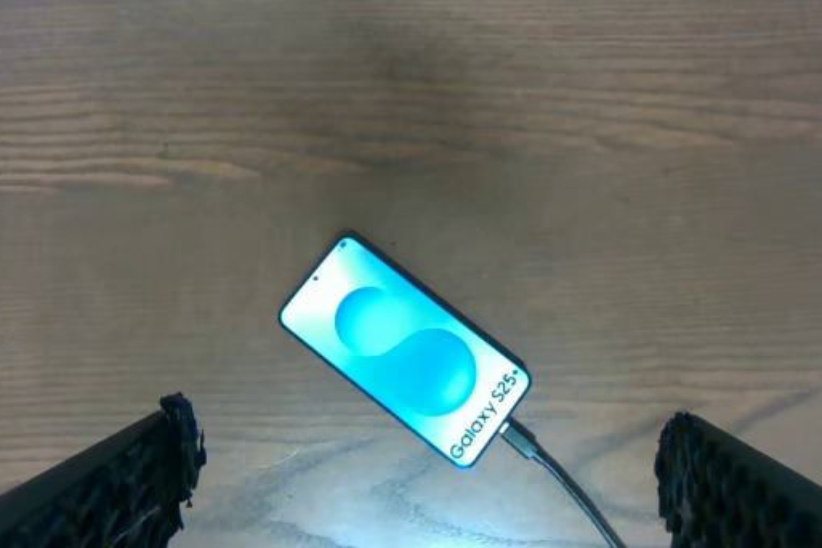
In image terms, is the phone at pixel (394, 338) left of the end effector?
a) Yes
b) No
a) Yes
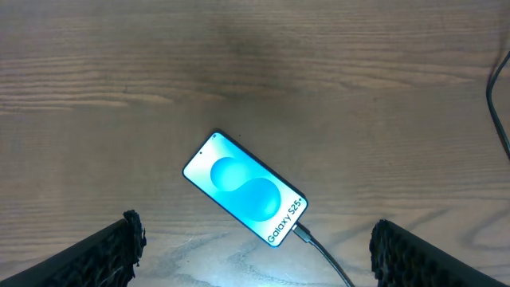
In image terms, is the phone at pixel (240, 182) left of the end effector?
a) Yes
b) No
a) Yes
